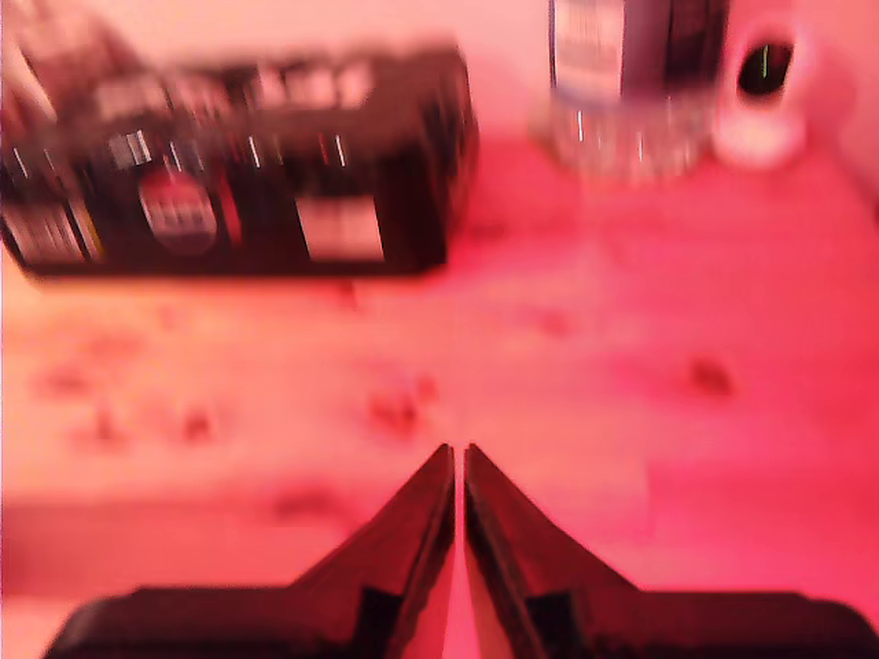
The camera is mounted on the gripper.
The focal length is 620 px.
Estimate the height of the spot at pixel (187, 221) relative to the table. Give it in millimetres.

63 millimetres

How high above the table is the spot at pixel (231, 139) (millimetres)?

119 millimetres

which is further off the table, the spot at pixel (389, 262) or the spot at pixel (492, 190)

the spot at pixel (389, 262)

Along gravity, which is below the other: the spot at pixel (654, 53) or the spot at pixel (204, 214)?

the spot at pixel (204, 214)

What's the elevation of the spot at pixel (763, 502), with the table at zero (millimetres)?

0 millimetres

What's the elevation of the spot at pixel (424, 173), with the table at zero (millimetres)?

87 millimetres

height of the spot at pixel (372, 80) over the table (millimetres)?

118 millimetres

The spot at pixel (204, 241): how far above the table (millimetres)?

45 millimetres

